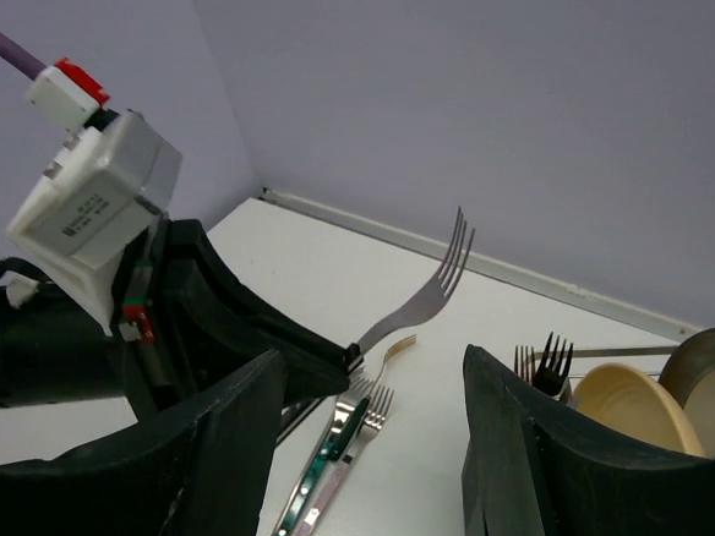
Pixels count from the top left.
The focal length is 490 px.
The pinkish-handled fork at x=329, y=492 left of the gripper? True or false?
True
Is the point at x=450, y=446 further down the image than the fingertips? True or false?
True.
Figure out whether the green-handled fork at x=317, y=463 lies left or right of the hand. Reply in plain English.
Left, no doubt.
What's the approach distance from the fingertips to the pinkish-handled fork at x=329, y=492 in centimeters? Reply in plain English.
Approximately 9.0 centimeters.
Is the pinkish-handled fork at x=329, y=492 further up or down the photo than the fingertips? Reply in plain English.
The pinkish-handled fork at x=329, y=492 is further down in the photo.
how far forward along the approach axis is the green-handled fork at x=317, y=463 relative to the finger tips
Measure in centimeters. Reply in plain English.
12.1 centimeters in the pointing direction.
